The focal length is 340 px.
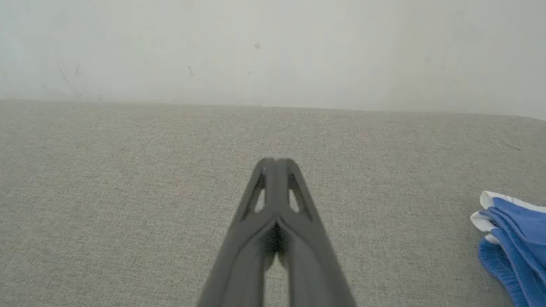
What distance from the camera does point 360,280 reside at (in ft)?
0.795

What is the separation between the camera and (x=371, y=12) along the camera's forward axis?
19.09 inches

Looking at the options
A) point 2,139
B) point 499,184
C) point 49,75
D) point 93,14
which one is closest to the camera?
point 499,184

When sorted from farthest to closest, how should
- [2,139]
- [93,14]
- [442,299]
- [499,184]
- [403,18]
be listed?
[93,14] > [403,18] > [2,139] > [499,184] > [442,299]

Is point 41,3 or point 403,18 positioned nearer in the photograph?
point 403,18

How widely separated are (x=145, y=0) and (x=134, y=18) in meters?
0.039

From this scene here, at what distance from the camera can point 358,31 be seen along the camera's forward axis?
1.662 ft

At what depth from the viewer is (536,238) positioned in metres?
0.207

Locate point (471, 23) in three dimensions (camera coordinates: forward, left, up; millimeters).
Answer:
(473, -290, 188)

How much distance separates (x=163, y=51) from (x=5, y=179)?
0.321 meters

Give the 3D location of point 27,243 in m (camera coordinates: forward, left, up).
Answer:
(0.277, 0.197, -0.072)

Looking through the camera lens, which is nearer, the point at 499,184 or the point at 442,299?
the point at 442,299

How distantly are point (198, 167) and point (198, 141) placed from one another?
52 millimetres

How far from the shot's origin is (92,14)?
1.831 feet

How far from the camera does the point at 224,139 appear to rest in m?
0.391

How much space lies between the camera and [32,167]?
35.6 cm

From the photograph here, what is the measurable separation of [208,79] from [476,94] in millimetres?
452

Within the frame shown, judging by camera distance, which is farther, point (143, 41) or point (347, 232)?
point (143, 41)

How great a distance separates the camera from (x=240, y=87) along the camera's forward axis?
23.67 inches

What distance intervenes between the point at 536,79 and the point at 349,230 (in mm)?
452

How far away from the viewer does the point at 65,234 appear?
28.2 centimetres

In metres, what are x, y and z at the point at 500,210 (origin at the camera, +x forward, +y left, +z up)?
(0.242, -0.162, -0.040)

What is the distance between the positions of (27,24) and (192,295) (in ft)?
2.028
